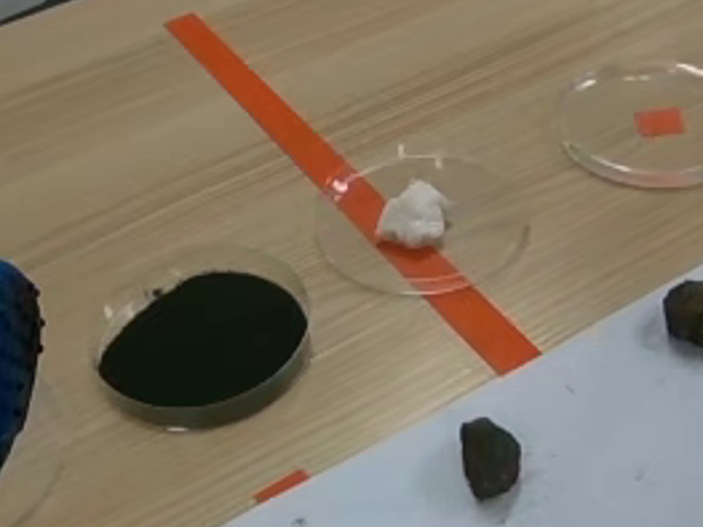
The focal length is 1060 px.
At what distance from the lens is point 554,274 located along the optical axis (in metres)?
0.431

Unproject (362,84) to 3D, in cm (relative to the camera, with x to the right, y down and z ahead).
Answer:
(0.5, -9.2, 54.4)

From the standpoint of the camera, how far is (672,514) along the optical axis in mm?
343

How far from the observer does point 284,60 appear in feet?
1.854

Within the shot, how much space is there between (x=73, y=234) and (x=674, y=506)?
0.283 metres

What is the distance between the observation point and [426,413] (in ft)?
1.258

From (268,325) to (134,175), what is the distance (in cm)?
13.0

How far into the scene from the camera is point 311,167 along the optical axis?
49.6 centimetres

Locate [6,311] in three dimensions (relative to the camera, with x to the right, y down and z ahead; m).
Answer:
(-0.035, 0.005, 0.105)

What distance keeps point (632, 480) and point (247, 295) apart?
0.169m

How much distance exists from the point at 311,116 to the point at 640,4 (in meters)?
0.195

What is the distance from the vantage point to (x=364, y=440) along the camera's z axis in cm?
37.8

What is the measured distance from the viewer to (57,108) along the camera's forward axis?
55.2 cm

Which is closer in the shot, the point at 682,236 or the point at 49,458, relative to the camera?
the point at 49,458

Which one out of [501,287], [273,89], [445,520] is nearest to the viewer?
[445,520]

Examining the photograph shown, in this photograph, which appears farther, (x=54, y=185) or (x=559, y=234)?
(x=54, y=185)

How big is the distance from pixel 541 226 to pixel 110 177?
0.671ft

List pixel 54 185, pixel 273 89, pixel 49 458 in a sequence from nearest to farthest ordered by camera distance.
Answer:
pixel 49 458
pixel 54 185
pixel 273 89

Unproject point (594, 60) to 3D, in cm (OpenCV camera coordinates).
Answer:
(12.4, -10.3, 54.0)

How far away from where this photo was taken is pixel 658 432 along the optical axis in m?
0.368

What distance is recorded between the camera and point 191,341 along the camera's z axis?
0.414 metres

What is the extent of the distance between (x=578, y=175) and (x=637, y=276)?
2.71 inches

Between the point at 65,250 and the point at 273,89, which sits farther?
the point at 273,89
